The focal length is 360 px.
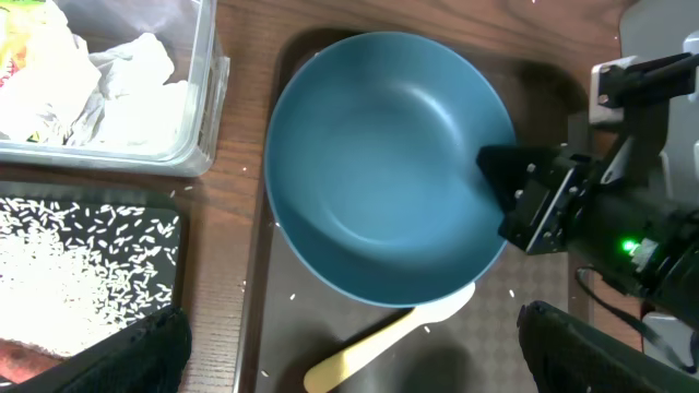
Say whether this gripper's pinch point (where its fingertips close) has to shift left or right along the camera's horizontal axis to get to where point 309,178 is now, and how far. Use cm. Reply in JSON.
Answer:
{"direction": "left", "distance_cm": 3.4}

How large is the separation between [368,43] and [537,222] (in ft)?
0.593

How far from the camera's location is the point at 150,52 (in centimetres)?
28.3

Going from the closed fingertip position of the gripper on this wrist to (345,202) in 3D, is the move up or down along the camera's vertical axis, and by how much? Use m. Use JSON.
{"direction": "up", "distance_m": 0.029}

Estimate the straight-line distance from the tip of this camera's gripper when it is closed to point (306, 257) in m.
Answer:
0.154

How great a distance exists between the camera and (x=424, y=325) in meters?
0.302

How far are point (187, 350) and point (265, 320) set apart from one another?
196 millimetres

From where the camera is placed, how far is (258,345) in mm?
281

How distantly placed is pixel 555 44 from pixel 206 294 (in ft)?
1.346

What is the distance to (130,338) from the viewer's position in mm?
74

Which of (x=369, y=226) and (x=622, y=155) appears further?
(x=369, y=226)

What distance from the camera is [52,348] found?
0.257m

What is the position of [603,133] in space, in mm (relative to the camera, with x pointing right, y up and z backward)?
(255, 64, -356)

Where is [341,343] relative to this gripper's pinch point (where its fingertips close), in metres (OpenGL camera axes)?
(-0.008, -0.086, -0.195)

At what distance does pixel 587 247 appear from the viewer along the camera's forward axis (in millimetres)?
217

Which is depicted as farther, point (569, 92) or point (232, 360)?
point (569, 92)

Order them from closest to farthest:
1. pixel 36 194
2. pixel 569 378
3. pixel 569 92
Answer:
pixel 569 378
pixel 36 194
pixel 569 92

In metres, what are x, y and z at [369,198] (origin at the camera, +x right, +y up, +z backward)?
(0.015, -0.001, -0.304)

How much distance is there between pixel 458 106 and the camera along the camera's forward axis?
0.310 m

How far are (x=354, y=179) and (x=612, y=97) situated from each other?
0.186 metres

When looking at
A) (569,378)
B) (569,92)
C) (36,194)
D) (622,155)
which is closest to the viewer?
(569,378)

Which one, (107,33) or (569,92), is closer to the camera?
(107,33)

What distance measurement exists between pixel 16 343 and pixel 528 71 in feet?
1.589

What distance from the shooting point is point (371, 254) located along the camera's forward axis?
0.292 m

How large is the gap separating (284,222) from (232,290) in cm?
8.4

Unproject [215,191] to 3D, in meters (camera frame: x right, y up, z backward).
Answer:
(-0.113, 0.005, -0.294)

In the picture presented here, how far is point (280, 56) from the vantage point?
0.313 meters
